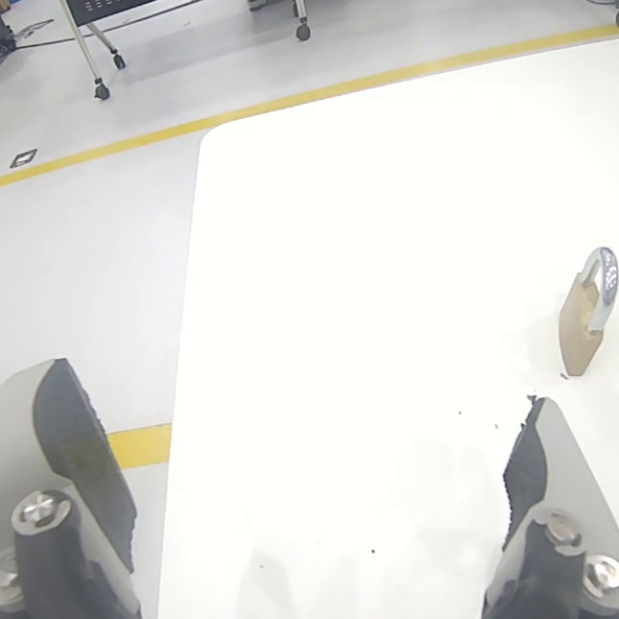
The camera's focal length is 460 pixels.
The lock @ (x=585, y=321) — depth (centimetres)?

23 cm

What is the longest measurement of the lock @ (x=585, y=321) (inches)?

3 in

